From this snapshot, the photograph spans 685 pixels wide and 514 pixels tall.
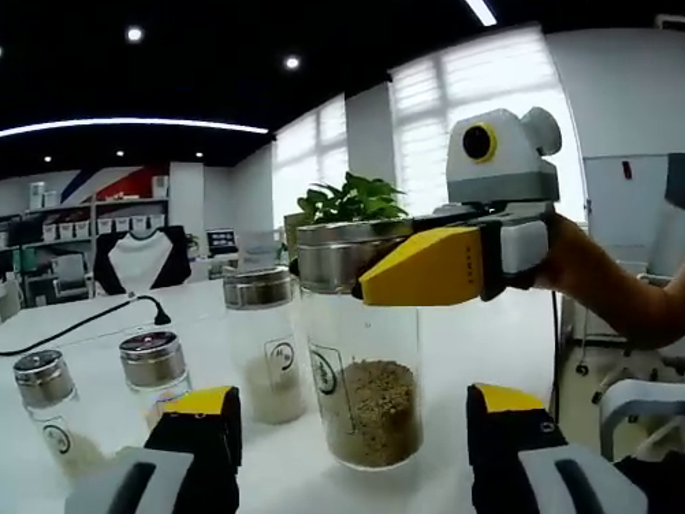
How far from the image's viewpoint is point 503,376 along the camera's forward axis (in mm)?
236

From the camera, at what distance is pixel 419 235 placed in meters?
0.099

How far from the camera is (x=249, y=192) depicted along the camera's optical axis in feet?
16.293

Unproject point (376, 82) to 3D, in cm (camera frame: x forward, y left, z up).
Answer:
(273.4, -35.3, 191.8)

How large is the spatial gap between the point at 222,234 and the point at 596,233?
12.008ft

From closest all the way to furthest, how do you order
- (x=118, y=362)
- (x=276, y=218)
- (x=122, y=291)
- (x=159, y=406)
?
(x=159, y=406) < (x=118, y=362) < (x=122, y=291) < (x=276, y=218)

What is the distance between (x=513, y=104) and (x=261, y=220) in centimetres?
406.3

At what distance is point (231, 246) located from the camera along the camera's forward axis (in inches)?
128.62

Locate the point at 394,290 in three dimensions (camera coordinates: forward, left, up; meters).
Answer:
(0.088, -0.016, -0.010)

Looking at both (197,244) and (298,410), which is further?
(197,244)

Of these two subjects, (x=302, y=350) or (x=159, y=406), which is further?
(x=302, y=350)

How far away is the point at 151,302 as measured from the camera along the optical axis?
0.694m

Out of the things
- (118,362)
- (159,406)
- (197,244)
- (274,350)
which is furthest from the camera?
(197,244)

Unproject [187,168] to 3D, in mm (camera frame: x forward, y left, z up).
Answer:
(4695, 2926, 1664)

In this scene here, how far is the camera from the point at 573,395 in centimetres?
106.2

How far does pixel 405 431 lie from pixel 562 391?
1.730 m

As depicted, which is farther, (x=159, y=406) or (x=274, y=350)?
(x=274, y=350)

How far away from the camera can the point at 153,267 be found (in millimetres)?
1032

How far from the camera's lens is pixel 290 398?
204 mm

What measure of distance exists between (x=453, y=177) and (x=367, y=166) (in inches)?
115.52

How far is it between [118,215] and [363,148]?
4.105m

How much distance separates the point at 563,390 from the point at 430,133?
236.3 cm

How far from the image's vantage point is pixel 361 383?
0.357 ft
